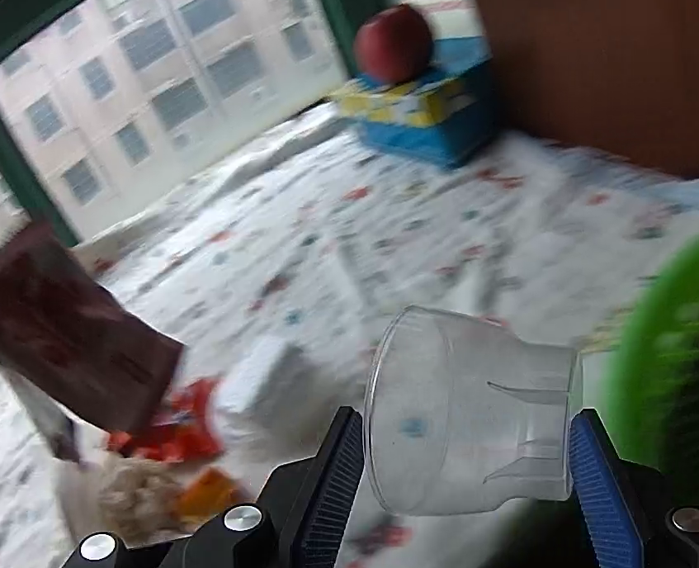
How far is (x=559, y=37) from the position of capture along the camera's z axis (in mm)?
349

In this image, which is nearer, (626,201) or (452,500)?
(452,500)

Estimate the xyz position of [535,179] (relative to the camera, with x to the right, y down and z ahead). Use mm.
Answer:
(156, -91, 408)

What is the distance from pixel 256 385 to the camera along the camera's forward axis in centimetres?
31.3

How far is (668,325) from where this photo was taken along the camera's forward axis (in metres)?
0.199

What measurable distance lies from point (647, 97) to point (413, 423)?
12.65 inches

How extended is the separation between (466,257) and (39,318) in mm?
293

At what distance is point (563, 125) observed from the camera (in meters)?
0.412

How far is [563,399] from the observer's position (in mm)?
116

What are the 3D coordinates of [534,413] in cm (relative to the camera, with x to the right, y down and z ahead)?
(4.5, 3.2, 11.6)

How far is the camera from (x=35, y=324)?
221 mm

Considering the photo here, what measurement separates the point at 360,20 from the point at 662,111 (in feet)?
2.099

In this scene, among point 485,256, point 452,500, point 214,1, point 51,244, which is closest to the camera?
point 452,500

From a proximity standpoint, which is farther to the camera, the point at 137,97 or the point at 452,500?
the point at 137,97

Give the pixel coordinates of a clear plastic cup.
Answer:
[471, 419]

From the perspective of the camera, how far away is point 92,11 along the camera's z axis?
25.78 inches

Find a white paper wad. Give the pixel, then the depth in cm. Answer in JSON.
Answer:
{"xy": [273, 386], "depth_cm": 31.2}

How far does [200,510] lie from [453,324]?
0.787 feet

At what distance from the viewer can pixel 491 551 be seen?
202mm
